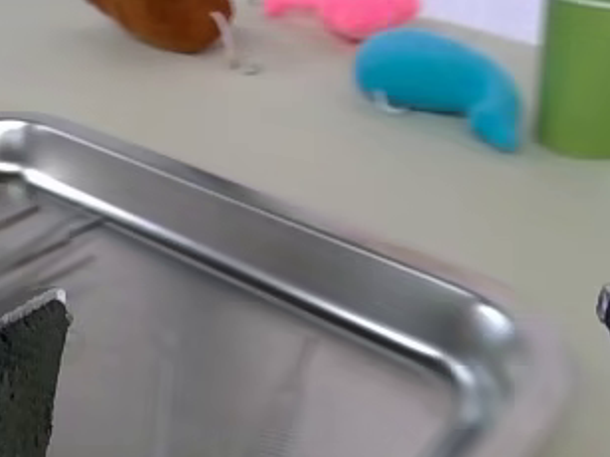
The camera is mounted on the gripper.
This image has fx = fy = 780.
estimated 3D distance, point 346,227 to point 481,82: 7.5 in
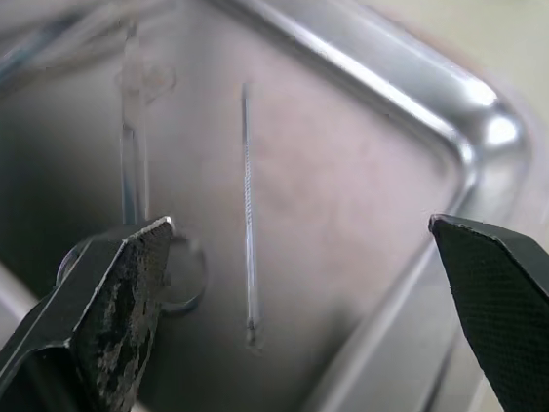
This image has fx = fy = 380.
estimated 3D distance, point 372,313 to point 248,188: 2.5 in
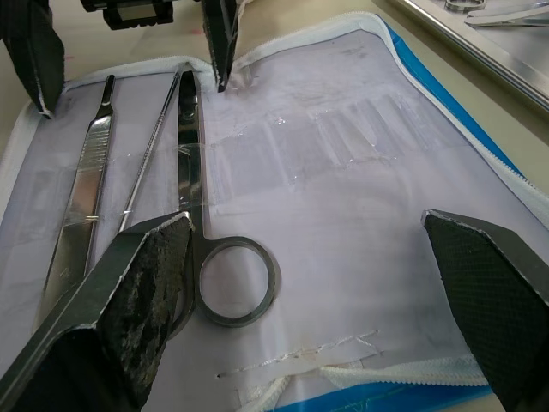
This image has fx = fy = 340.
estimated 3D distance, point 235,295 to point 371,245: 1.6 in
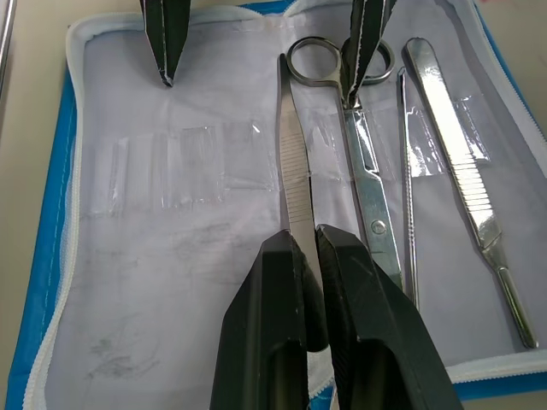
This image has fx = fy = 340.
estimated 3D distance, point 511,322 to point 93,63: 7.0 in
